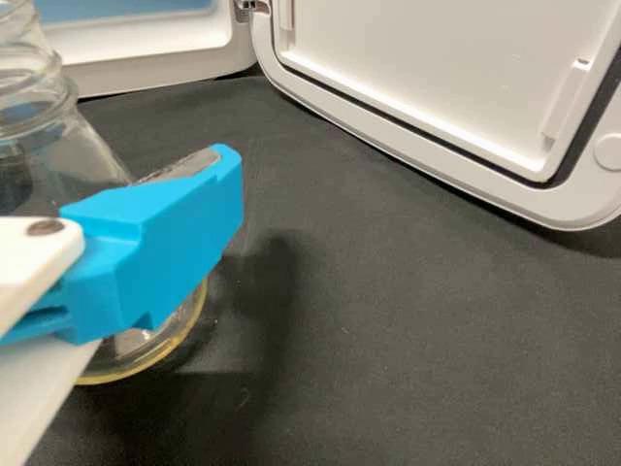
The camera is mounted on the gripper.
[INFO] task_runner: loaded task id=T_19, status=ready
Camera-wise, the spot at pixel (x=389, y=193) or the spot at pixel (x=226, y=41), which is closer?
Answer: the spot at pixel (x=389, y=193)
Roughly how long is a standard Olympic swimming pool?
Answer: An Olympic swimming pool is 50 metres long.
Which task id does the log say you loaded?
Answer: T_19
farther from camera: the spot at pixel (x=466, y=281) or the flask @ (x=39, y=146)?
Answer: the spot at pixel (x=466, y=281)
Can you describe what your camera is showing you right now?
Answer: A clear glass flask stands on a black surface beside my blue and white gripper, with a white object that has an open door or lid behind them.
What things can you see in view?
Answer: I can see a clear glass flask, a blue and white gripper finger, a white object with an open door or lid, and a black surface.
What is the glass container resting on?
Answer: It is resting on a black surface.
